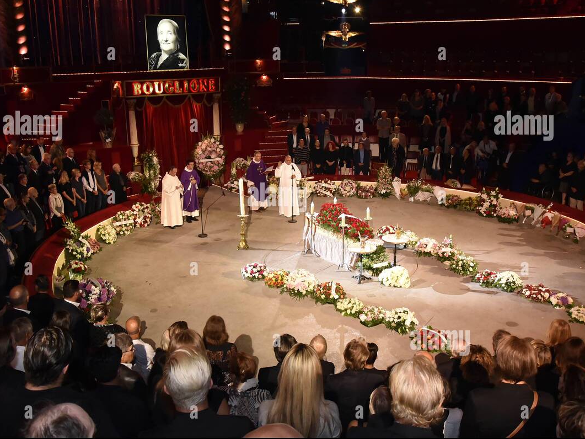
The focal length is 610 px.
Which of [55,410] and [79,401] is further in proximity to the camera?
[79,401]

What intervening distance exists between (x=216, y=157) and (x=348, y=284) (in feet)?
21.2

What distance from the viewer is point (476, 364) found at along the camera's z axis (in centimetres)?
522

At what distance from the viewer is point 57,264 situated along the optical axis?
11.1 m

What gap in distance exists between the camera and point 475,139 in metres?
19.2

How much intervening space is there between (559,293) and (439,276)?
2155mm

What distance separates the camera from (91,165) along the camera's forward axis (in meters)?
14.7

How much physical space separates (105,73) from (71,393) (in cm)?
1599

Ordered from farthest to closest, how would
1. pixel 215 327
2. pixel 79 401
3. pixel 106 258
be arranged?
pixel 106 258 → pixel 215 327 → pixel 79 401

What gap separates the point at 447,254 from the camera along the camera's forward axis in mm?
12351

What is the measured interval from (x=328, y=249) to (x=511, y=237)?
460 centimetres

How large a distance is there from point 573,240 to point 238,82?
11845 mm

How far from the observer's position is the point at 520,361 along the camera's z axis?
4.71 m

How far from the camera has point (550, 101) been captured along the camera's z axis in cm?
1882

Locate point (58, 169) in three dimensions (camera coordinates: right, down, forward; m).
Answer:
(-5.30, -1.14, 13.75)

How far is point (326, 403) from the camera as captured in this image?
4.43 m

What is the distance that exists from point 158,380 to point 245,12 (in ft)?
68.7

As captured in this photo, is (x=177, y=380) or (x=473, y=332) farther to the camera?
(x=473, y=332)

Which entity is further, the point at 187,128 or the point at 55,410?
the point at 187,128

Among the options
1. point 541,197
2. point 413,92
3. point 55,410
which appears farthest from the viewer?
point 413,92

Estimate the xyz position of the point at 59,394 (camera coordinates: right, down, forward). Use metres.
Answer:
(-1.54, 1.16, 4.01)

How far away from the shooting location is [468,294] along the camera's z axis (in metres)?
10.9

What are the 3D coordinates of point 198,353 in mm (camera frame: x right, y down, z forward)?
(-582, 830, 3776)
